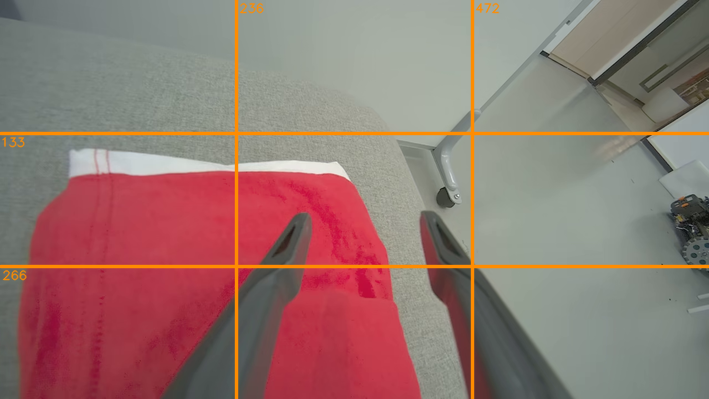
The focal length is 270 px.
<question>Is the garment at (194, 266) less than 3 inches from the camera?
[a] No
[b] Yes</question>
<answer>[a] No</answer>
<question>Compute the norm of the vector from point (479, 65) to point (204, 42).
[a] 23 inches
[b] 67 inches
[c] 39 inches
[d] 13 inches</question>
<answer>[a] 23 inches</answer>
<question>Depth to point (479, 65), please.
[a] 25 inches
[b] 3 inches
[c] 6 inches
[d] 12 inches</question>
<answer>[a] 25 inches</answer>
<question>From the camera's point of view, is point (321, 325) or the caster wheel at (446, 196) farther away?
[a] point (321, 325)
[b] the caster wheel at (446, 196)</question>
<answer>[b] the caster wheel at (446, 196)</answer>
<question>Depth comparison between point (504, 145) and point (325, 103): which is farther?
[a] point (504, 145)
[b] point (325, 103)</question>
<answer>[a] point (504, 145)</answer>
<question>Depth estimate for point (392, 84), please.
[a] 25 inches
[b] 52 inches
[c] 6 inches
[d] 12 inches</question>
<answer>[a] 25 inches</answer>
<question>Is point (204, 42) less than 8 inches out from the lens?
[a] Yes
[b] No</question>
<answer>[b] No</answer>
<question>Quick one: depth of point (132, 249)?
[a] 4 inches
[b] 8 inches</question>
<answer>[a] 4 inches</answer>
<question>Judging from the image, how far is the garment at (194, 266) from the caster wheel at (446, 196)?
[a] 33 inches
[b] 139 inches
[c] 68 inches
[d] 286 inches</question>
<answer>[a] 33 inches</answer>
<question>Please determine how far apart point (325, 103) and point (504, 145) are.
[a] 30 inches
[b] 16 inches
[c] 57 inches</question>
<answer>[c] 57 inches</answer>
